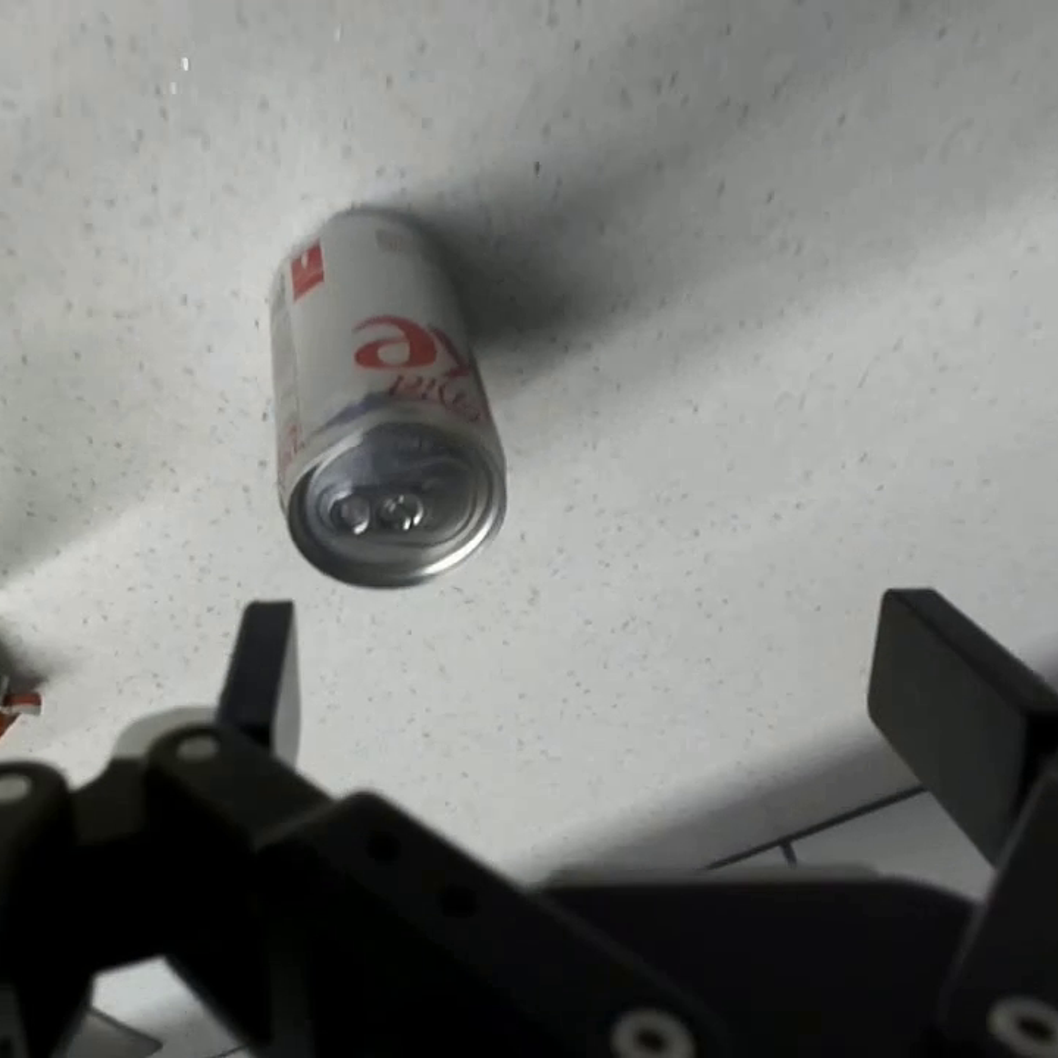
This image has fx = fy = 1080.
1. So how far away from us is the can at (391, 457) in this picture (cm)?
Approximately 25 centimetres.
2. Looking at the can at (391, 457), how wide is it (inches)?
It's about 2 inches across.
